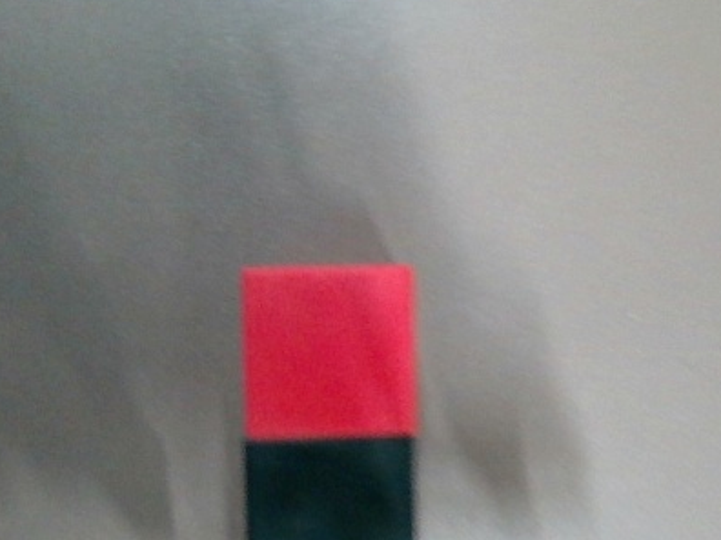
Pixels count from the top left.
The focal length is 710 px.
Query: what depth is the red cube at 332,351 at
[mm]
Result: Close to 138 mm.
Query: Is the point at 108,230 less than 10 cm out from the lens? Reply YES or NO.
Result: NO
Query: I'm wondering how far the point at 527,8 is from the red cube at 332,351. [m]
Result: Straight line: 0.110 m.
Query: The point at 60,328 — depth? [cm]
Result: 17.9 cm or so.
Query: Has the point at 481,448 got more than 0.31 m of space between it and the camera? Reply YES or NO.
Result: NO
